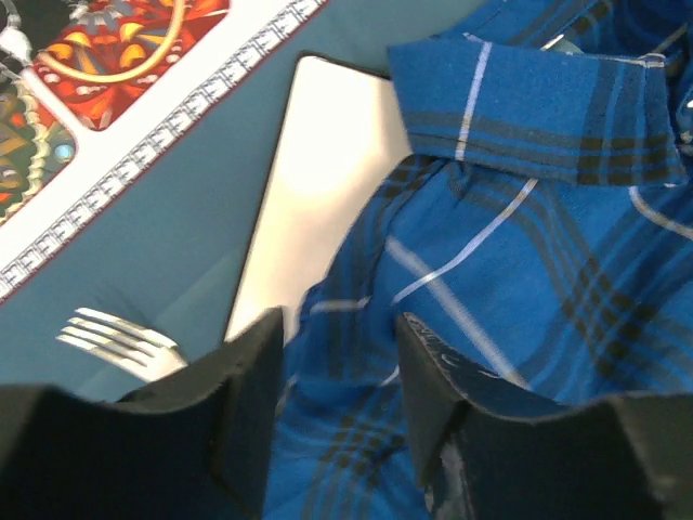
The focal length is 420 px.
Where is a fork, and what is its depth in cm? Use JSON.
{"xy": [114, 334], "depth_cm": 23.2}
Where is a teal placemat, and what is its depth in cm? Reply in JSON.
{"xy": [161, 249], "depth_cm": 23.0}
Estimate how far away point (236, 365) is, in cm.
8.7
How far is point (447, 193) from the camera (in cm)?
16.5
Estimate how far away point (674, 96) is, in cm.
16.9
